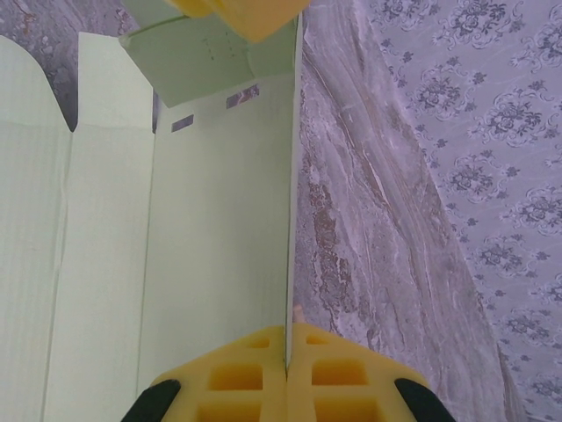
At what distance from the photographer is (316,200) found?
12.11 inches

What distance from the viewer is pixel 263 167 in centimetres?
11.8

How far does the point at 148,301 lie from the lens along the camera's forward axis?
165mm

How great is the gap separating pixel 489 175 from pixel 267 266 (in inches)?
15.98

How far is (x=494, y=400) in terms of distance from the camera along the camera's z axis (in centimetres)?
45.8

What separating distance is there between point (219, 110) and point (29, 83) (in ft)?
0.332

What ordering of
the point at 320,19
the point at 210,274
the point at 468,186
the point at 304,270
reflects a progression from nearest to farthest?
the point at 210,274, the point at 304,270, the point at 320,19, the point at 468,186

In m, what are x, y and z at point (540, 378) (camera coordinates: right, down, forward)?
(0.381, 0.246, 0.501)

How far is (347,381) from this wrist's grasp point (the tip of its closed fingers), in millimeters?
24

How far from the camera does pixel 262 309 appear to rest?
114mm

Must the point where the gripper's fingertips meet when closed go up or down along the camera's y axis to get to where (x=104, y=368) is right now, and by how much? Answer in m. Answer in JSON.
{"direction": "down", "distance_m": 0.039}

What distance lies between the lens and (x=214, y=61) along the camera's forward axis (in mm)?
140

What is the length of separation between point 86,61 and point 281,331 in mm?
165

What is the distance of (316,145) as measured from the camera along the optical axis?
318 millimetres

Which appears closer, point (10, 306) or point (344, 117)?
point (10, 306)

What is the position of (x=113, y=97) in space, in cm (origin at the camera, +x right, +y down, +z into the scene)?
(-8.5, -5.8, 17.3)

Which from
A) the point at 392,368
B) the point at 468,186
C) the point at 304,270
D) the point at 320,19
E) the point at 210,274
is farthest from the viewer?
the point at 468,186

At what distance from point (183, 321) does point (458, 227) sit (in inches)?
17.29

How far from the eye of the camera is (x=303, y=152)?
30.7cm

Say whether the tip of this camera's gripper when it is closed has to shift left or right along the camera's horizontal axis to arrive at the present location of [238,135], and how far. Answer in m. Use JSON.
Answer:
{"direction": "left", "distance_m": 0.018}

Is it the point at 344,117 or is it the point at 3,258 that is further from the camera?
the point at 344,117

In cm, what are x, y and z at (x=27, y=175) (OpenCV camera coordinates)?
(-11.9, -1.7, 15.9)

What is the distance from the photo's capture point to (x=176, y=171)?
0.160 m

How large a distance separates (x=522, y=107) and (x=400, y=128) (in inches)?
4.93

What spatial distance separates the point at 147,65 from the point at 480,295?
53.2cm

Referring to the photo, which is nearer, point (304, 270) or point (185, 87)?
point (185, 87)

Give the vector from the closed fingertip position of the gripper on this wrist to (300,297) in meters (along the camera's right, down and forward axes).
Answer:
(0.014, 0.035, 0.187)
